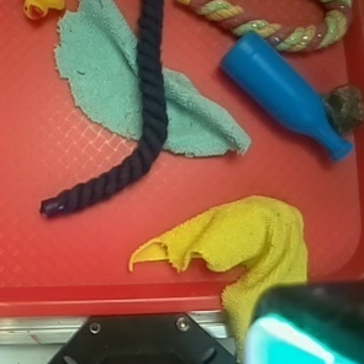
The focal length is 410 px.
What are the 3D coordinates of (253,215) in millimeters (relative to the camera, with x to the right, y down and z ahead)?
(52, 24, 307)

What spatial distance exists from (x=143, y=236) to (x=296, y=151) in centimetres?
13.9

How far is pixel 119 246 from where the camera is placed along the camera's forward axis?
0.31 metres

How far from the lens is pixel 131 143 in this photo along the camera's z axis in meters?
0.32

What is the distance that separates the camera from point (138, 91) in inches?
12.73

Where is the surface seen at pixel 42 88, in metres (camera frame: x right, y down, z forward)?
(-0.108, -0.075, 0.312)

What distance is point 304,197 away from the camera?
0.34m

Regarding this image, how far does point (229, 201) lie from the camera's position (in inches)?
12.86

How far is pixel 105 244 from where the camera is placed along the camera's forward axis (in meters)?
0.30

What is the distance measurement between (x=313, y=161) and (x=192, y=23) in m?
0.15

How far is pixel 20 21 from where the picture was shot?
12.42 inches

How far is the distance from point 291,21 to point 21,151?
24.4cm

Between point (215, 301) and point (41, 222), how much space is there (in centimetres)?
14.2

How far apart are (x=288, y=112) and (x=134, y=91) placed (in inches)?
4.59

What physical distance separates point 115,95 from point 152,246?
121 millimetres

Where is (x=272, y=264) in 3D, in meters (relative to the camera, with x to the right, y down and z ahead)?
(0.065, 0.059, 0.304)

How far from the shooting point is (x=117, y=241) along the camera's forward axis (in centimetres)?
30.7

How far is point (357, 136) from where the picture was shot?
34.8cm
